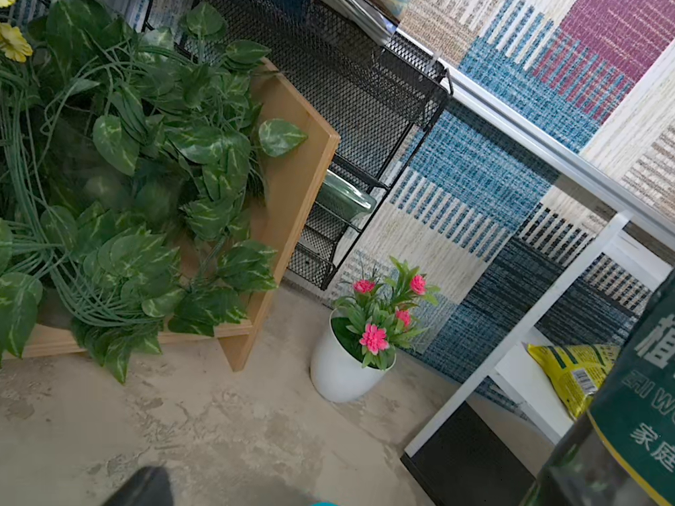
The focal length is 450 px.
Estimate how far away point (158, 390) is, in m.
0.466
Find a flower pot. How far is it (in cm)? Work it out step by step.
Position in the image: (343, 380)
Edge pixels: (314, 351), (366, 391)
Apparent size = sqrt((366 - 314)^2 + (391 - 351)^2) = 66 px
Real size: about 8.0 cm
Distance from the camera = focal length * real size / apparent size = 450 * 8.0 / 66 = 54.5 cm
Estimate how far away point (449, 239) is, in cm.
72.0
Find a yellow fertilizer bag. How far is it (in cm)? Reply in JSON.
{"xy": [576, 366], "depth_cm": 52.5}
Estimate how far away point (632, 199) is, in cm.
62.7
